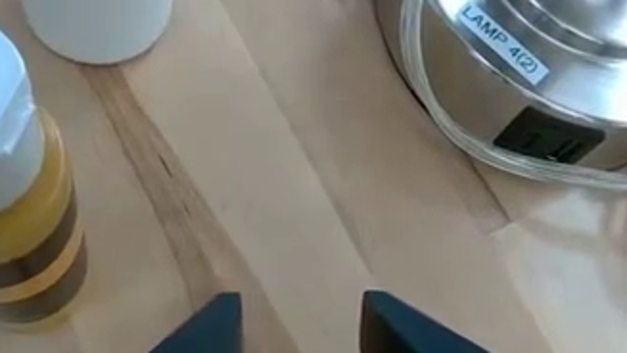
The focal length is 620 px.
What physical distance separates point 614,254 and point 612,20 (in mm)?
79

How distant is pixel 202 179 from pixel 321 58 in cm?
6.5

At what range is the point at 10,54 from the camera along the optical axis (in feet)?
0.292

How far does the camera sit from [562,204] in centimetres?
22.9

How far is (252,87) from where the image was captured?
0.708 ft

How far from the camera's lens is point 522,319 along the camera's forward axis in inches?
8.12

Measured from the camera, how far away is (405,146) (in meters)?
0.223

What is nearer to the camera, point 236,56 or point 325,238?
point 325,238

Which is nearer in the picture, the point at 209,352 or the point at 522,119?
the point at 209,352

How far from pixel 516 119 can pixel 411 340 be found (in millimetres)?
140

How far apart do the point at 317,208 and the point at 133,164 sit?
6.0 cm

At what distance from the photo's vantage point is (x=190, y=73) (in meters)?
0.212

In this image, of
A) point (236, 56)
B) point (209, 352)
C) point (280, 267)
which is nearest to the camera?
point (209, 352)

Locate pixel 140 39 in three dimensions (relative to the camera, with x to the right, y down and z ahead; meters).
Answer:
(-0.056, -0.044, 0.201)

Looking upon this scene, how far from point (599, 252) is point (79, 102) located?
0.602ft

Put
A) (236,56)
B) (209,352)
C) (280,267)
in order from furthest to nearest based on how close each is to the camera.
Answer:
(236,56)
(280,267)
(209,352)

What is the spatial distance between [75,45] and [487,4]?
132 millimetres

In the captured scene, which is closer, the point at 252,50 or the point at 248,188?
the point at 248,188

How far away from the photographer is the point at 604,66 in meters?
0.212

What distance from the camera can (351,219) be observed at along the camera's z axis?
0.673 ft

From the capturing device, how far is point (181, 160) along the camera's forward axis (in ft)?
0.649

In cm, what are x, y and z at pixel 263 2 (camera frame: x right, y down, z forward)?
(-1.9, -6.3, 23.3)

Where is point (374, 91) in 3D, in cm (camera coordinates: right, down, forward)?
(2.1, -3.0, 22.9)
